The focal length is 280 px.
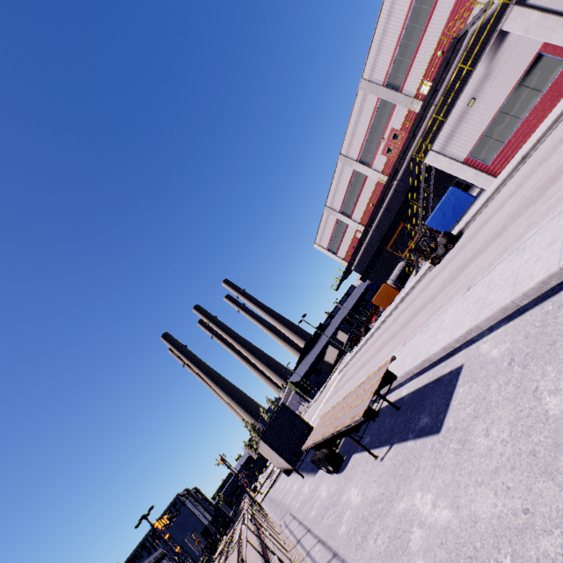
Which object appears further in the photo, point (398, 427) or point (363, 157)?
point (363, 157)

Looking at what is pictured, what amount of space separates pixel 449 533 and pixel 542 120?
22445mm

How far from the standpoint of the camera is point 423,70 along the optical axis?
81.8 ft

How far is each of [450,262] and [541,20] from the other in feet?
42.3

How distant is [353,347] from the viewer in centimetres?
4972

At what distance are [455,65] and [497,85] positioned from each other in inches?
356

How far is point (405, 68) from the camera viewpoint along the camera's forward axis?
2566 centimetres

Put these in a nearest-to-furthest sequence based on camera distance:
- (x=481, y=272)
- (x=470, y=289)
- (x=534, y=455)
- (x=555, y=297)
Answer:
(x=534, y=455) → (x=555, y=297) → (x=470, y=289) → (x=481, y=272)

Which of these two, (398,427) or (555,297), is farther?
(398,427)

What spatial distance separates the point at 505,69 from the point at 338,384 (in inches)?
1327

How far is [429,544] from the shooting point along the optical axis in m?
4.63

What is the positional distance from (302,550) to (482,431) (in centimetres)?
827

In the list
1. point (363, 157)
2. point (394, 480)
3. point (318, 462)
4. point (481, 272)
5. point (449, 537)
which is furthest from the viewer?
point (363, 157)

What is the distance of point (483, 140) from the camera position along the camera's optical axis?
19.2 metres

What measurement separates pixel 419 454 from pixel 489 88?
21330mm

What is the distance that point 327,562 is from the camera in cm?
731

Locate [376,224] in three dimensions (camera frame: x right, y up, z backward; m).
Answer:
(12.88, 7.66, -38.00)

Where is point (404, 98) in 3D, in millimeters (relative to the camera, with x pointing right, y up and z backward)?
(11729, 17531, -26906)

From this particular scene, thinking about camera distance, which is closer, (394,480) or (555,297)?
(555,297)

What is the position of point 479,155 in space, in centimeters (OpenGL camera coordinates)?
(1397, 889, -1983)

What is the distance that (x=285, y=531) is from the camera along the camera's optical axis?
1354 centimetres

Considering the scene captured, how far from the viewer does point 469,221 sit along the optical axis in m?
19.6

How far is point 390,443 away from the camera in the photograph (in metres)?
9.26
